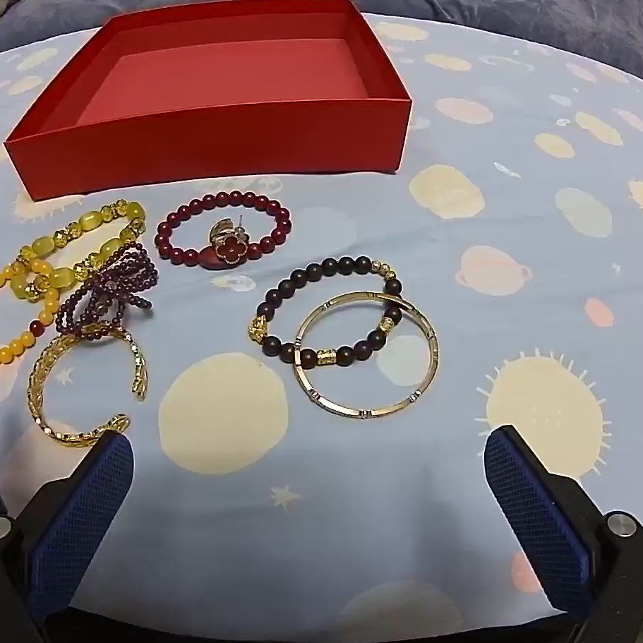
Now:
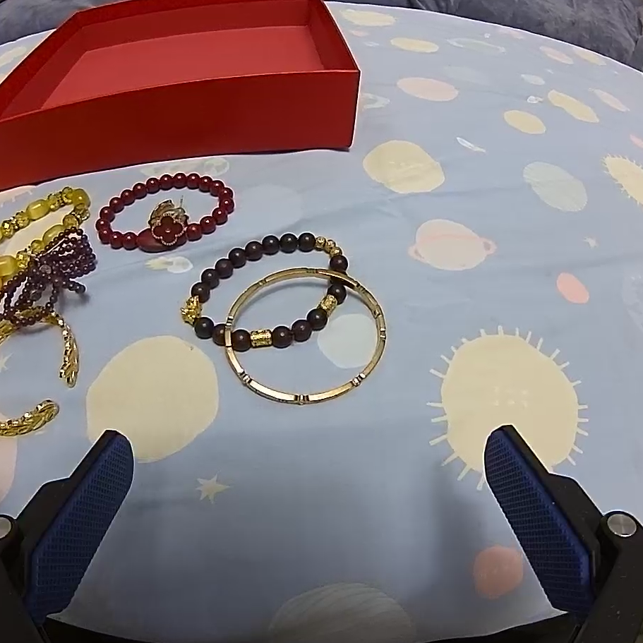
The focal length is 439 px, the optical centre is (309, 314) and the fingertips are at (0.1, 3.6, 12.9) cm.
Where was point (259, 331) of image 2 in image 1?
[325, 350]
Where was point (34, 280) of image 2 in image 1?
[99, 295]
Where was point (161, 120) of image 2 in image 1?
[216, 138]
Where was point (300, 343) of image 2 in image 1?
[361, 361]
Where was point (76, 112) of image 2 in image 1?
[129, 126]
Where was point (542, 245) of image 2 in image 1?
[573, 273]
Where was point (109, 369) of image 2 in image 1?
[179, 384]
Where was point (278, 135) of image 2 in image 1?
[329, 157]
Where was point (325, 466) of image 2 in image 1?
[386, 475]
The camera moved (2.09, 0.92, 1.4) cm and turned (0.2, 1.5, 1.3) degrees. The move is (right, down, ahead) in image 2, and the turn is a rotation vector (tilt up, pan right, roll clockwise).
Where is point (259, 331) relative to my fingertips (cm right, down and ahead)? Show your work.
Same point in image 1: (325, 350)
Lens distortion: small
Corrected for the turn = (325, 350) rotated by (-0.2, -1.5, -1.3) degrees = (314, 351)
Parallax in x = 314 − 259 = 55 px
Pixels from centre = 314 − 309 = 5 px
Depth = (focal length × move right − pixels from centre × move ahead) ÷ parallax = (439 × 2.09 − 5 × 1.4) ÷ 55 = (917.51 − 7) ÷ 55 = 910.51 ÷ 55 = 16.6 cm
Right of the camera = (x − centre x) × depth ÷ focal length = (259 − 309) × 16.6 ÷ 439 = -1.9 cm
Down from the camera = (y − centre y) × depth ÷ focal length = (331 − 314) × 16.6 ÷ 439 = 0.6 cm
Offset = (right, down, depth) − fingertips = (-1.9, 0.6, 16.6) − (0.1, 3.6, 12.9) = (-2.0, -3.0, 3.7) cm
Between the fingers? no
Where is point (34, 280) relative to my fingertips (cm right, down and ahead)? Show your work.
Same point in image 1: (99, 295)
Lens distortion: too large to triangulate
Estimated depth ≈ 17.0 cm
Right of the camera ≈ -12.5 cm
Down from the camera ≈ -1.5 cm
Offset = (right, down, depth) − fingertips = (-12.5, -1.5, 17.0) − (0.1, 3.6, 12.9) = (-12.6, -5.1, 4.1) cm
Between the fingers? no
